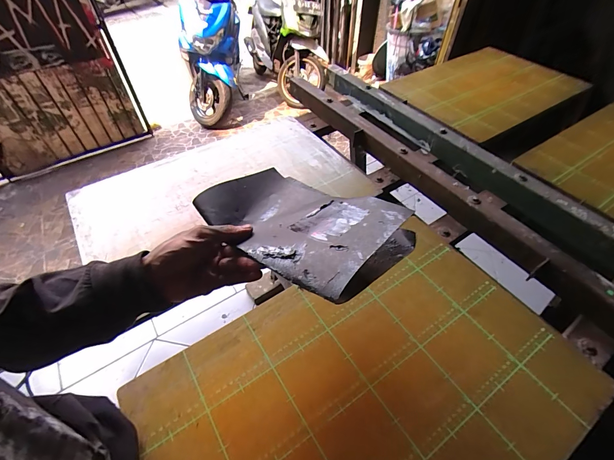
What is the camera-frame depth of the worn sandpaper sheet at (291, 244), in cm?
38.6
